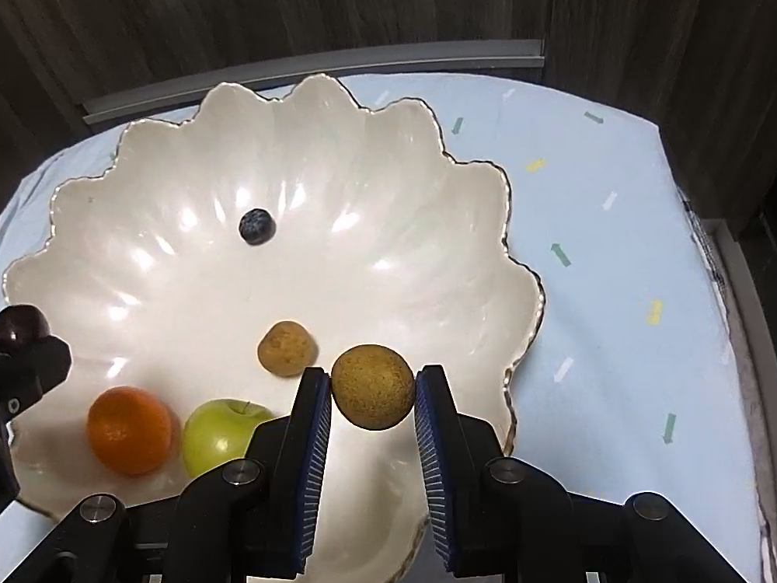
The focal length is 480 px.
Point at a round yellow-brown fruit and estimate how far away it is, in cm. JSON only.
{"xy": [371, 378], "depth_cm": 11.5}
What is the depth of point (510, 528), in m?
0.06
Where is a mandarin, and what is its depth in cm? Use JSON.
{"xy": [129, 427], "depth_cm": 20.1}
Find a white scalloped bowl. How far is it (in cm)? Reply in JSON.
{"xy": [388, 248], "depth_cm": 26.8}
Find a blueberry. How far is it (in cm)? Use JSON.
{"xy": [258, 227], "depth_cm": 28.2}
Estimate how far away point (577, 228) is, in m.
0.27
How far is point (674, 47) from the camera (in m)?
0.43
